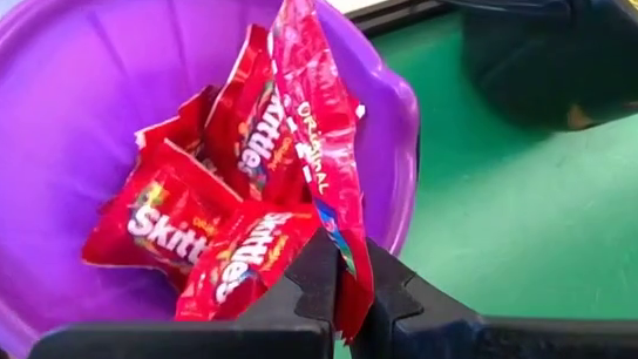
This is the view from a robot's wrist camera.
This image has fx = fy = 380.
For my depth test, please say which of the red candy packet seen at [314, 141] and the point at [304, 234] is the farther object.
the point at [304, 234]
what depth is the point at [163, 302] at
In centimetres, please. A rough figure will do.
18 centimetres
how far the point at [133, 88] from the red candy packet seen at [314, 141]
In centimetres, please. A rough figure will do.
15 centimetres
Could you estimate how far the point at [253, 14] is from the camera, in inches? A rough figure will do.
7 inches
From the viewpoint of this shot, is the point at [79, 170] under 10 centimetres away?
no
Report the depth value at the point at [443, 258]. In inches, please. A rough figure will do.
11 inches
